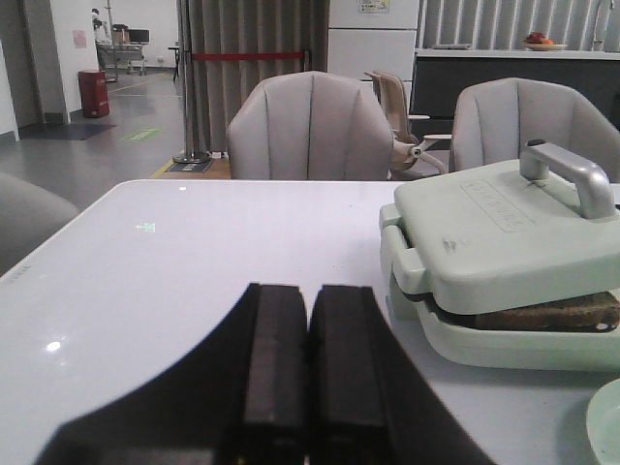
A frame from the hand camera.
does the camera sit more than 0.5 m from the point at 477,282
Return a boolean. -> False
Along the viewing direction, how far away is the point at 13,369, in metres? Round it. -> 0.40 m
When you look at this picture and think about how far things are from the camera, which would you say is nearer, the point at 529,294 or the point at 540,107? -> The point at 529,294
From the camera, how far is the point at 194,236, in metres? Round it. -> 0.67 m
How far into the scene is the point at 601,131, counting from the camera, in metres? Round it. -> 1.30 m
